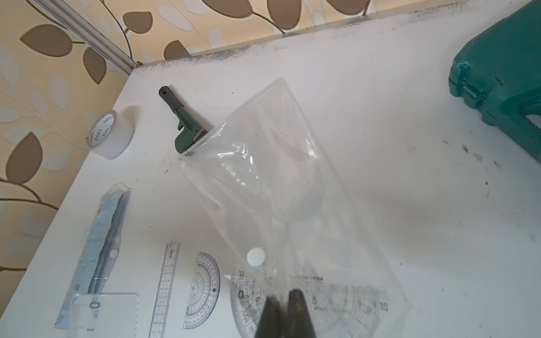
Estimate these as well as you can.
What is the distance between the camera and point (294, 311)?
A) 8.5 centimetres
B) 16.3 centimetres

A

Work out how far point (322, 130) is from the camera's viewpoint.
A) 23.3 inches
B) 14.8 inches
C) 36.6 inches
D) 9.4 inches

B

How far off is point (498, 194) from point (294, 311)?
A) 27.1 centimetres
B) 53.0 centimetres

A

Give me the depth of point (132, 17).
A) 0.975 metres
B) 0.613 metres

B

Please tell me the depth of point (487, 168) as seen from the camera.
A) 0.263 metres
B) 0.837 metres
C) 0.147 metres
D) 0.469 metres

A

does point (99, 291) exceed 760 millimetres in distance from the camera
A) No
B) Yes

A

